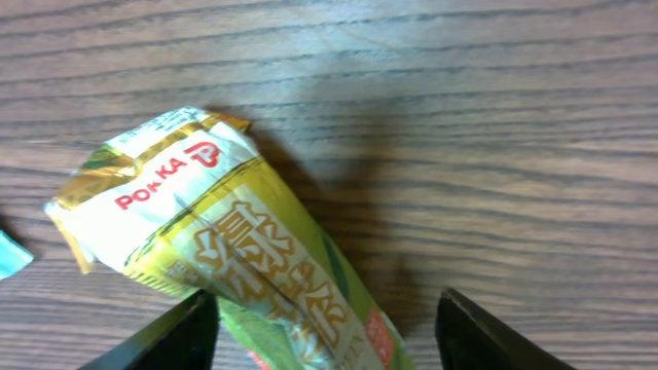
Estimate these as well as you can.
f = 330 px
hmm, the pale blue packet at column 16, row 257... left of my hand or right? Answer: left
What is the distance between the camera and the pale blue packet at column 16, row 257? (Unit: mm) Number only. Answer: 142
